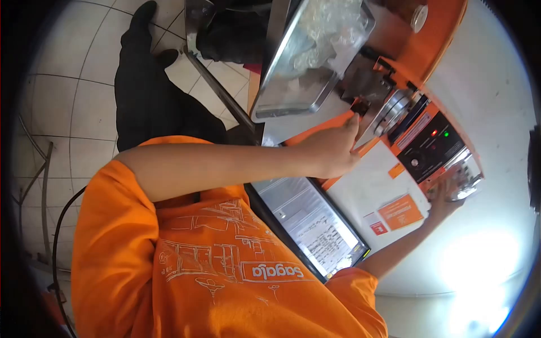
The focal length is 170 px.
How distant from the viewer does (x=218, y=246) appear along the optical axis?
0.208 m

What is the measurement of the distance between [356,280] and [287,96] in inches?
16.48

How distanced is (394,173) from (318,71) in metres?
0.779

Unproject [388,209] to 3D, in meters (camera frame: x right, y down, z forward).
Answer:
(0.735, 0.260, 0.943)

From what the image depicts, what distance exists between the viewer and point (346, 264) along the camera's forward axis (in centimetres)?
111.3

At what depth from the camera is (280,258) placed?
0.736 feet

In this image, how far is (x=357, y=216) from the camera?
1209 millimetres

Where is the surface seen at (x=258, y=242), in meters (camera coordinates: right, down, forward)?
(-0.026, 0.105, 0.235)

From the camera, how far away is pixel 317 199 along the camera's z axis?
144.9cm

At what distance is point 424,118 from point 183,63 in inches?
44.43

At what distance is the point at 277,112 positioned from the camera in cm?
33.4

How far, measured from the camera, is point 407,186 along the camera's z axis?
0.757 meters

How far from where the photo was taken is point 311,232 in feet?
4.048

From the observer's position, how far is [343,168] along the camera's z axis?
224 millimetres

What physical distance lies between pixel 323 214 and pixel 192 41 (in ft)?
4.912

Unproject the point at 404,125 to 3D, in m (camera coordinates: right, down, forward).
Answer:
(0.380, -0.130, 0.399)

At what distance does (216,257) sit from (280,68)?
11.90 inches
